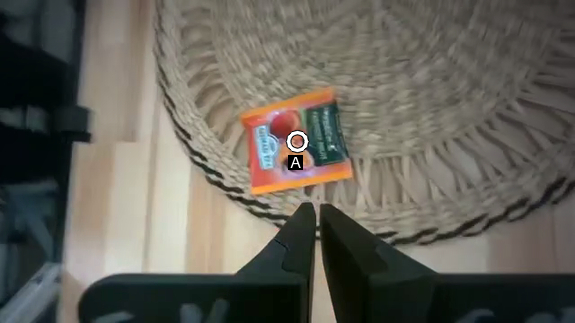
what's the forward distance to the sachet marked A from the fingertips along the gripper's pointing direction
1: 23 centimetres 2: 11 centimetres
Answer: 2
